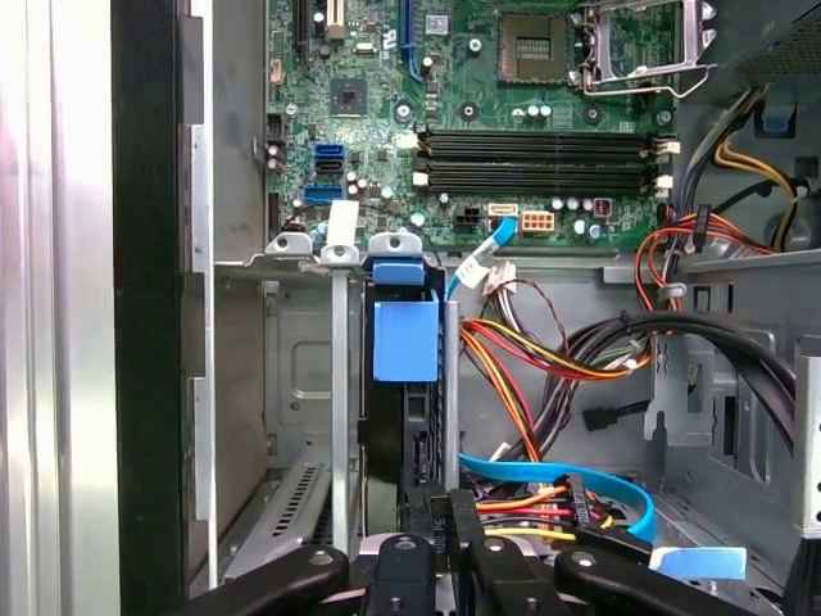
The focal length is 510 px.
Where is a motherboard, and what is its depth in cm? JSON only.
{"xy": [443, 114], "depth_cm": 30.1}
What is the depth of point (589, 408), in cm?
32.4
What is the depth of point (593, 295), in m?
0.319
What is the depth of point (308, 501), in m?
0.248
